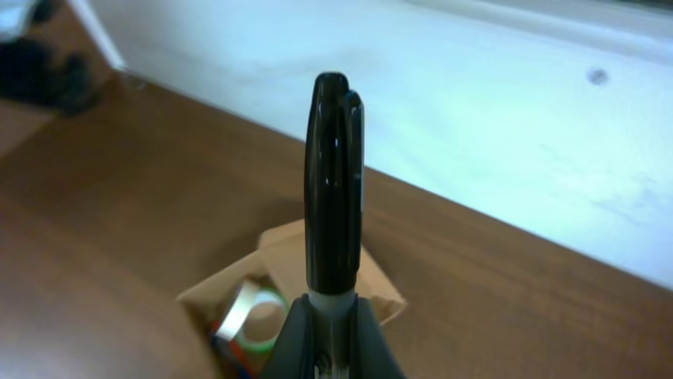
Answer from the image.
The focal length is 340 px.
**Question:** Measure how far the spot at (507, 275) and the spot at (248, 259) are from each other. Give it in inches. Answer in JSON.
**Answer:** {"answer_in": 17.7}

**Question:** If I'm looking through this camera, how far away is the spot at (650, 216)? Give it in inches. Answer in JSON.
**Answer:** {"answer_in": 20.0}

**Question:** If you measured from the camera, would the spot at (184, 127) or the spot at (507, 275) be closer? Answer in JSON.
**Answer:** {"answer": "spot at (507, 275)"}

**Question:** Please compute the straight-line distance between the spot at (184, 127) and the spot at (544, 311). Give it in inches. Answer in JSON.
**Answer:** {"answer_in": 32.6}

